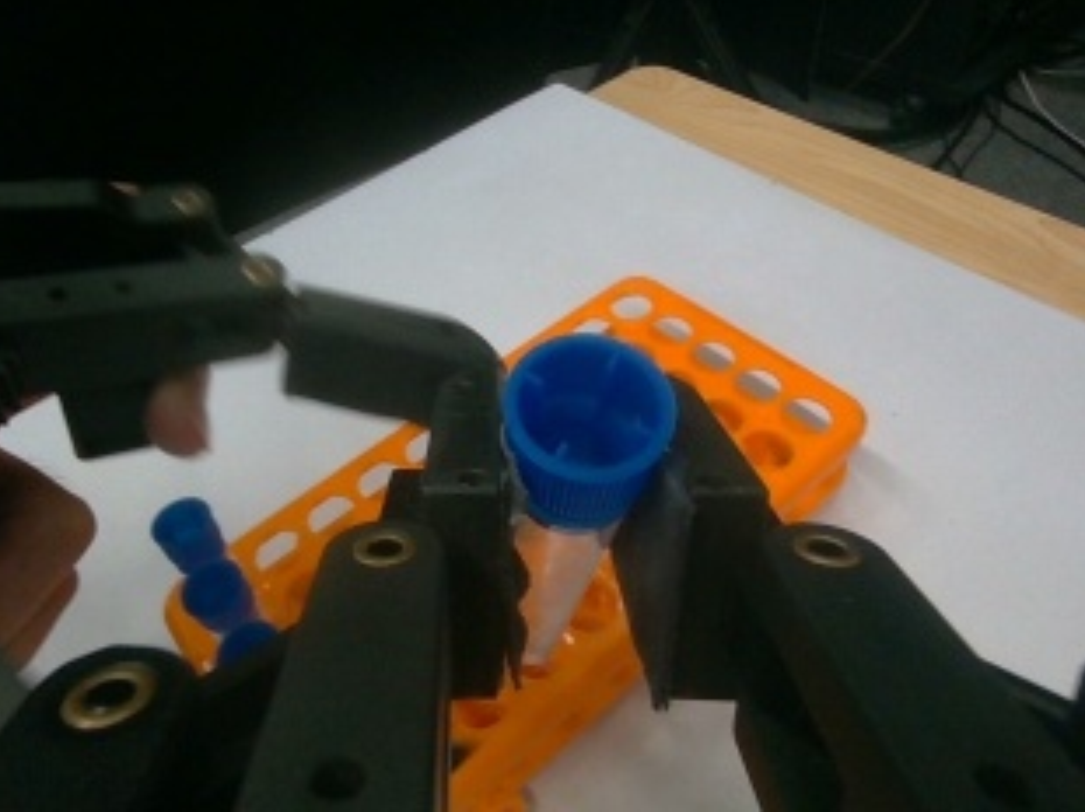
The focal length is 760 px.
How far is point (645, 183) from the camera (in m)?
0.476
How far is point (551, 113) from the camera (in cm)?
55.0
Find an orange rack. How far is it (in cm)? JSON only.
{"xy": [792, 418], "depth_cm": 28.6}
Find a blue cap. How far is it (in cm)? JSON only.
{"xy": [586, 397], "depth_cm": 9.0}
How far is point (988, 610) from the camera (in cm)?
27.3
